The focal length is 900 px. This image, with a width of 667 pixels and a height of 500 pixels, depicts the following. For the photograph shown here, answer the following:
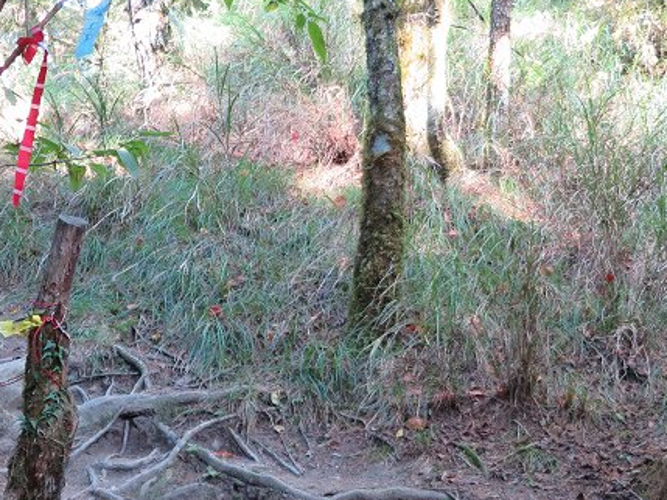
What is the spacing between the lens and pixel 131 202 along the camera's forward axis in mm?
6386

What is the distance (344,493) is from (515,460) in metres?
0.86

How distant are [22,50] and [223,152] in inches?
172

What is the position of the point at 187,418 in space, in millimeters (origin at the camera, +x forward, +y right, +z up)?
(4727, -745, -873)

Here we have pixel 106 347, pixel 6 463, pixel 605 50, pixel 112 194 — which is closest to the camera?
pixel 6 463

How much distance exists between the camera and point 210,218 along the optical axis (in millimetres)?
6241

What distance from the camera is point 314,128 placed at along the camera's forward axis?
7.25 m

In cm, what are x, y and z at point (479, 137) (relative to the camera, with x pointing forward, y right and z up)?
(703, 115, 88)

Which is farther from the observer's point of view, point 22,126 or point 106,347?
point 22,126

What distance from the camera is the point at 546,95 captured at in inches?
284

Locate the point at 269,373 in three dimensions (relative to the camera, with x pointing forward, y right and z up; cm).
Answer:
(497, -34, -68)

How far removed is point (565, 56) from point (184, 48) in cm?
337

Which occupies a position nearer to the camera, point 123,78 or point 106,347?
point 106,347

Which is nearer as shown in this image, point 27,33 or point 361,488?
point 27,33

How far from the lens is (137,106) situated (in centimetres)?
767

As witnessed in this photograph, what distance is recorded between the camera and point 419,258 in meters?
5.19

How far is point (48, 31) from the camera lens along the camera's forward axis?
26.0ft

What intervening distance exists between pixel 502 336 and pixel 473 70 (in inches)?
143

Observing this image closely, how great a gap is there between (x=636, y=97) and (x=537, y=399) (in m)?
3.26

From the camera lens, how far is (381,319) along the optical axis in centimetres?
489

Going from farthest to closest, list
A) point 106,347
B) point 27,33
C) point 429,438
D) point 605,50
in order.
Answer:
1. point 605,50
2. point 106,347
3. point 429,438
4. point 27,33

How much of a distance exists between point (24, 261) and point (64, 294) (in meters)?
3.39

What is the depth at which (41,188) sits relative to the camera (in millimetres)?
6761
